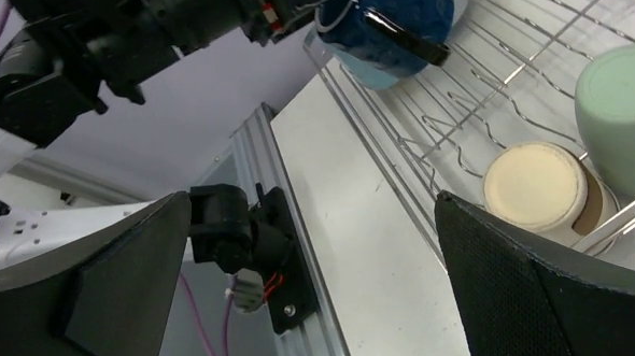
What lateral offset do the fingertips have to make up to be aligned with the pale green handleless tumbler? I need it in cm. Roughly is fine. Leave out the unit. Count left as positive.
-17

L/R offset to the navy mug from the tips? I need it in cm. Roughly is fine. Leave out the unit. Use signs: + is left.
-6

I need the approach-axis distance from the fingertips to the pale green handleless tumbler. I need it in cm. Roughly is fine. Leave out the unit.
10

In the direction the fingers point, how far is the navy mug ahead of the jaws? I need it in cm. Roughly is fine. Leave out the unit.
18

